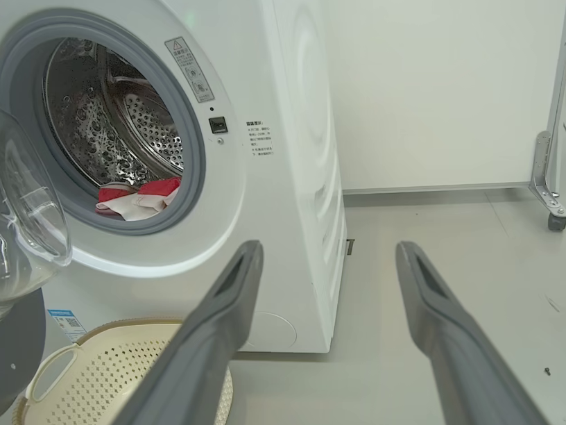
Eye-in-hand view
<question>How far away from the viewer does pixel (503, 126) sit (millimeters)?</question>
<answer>896mm</answer>
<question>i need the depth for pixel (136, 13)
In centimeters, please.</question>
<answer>43.7cm</answer>
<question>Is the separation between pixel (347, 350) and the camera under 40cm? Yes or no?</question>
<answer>no</answer>
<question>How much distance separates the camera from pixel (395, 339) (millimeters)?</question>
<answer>623mm</answer>
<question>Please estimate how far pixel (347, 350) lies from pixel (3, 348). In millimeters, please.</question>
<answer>508mm</answer>
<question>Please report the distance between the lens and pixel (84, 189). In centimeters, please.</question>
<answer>63.9cm</answer>
